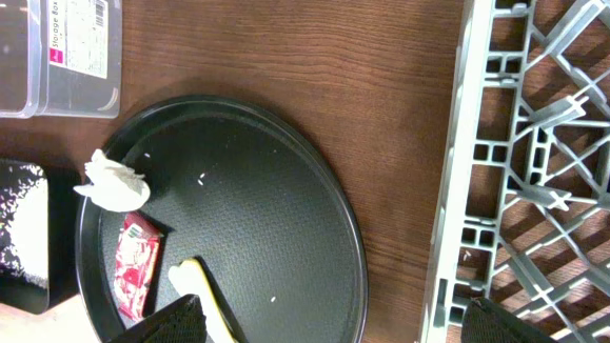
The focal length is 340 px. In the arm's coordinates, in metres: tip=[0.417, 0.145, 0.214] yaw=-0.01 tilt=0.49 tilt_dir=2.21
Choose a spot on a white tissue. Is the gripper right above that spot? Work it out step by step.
White tissue: at (118, 189)
Going straight down, the gripper lands at: (410, 217)
Gap right in the image ≈ -0.298 m
Gap up in the image ≈ 0.020 m
Image right, in the arm's axes = (cos(yaw), sin(yaw)) = (cos(-0.01), sin(-0.01)) = (1.000, -0.010)
Image up, in the arm's axes = (-sin(yaw), cos(yaw)) = (0.010, 1.000)
Move = gap right × image right + gap up × image up = -0.298 × (1.000, -0.010) + 0.020 × (0.010, 1.000) = (-0.298, 0.023) m
New position = tip + move = (0.417, 0.145) + (-0.298, 0.023) = (0.119, 0.168) m
Distance to move = √((-0.298)² + 0.023²) = 0.299 m
Lined up (within 0.02 m)? 0.299 ≥ 0.02, so no
